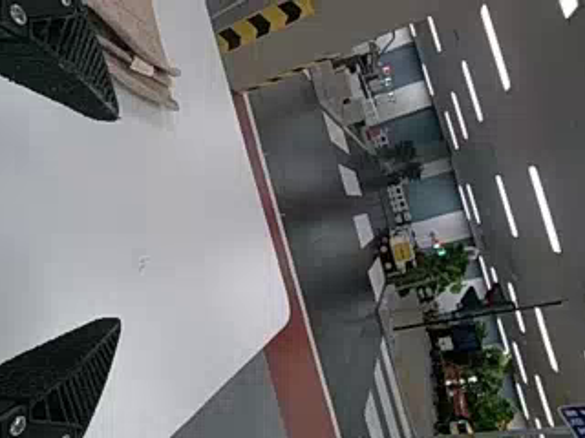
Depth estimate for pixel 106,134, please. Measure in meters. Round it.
0.35
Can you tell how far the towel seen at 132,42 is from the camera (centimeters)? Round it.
39
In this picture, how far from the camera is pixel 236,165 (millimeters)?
595
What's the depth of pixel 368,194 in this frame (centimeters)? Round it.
972
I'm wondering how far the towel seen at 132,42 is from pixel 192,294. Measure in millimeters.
260
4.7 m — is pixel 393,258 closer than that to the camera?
nope
